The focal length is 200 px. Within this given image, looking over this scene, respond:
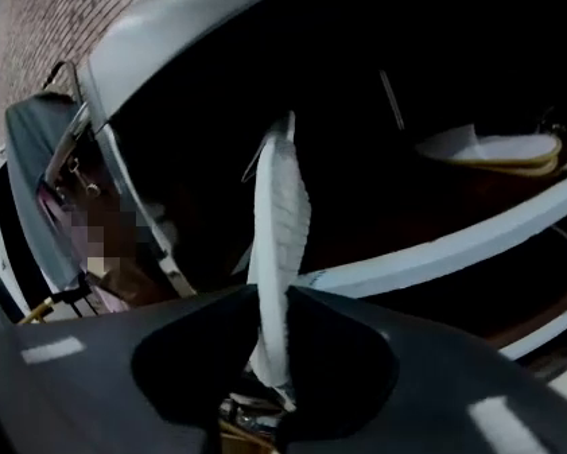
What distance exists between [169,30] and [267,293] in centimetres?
17.9

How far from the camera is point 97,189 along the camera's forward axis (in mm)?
207

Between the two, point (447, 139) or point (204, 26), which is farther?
point (447, 139)

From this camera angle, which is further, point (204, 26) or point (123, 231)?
point (123, 231)

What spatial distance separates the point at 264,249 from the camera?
10.7cm

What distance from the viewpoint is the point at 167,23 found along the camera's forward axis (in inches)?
3.26

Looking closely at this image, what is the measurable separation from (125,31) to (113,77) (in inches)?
1.58

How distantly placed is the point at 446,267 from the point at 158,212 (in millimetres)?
284

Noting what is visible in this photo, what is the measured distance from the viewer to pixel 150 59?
98 mm

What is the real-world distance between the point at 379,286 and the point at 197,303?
0.525 feet

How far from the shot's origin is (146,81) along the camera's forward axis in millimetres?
107

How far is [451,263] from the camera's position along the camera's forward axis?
0.551ft

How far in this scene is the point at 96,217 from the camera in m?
0.247

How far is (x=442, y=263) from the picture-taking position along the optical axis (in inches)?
6.70

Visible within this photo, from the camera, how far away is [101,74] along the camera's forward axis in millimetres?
108

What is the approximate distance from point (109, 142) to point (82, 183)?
126 mm

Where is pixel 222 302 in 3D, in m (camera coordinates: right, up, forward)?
(-0.024, -0.031, 0.080)

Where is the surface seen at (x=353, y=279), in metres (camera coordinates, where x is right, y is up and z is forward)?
(0.064, -0.049, 0.185)

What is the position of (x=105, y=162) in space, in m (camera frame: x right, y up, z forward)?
(-0.173, 0.055, 0.151)

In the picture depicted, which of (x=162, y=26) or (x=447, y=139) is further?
(x=447, y=139)

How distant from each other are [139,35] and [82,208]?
292mm
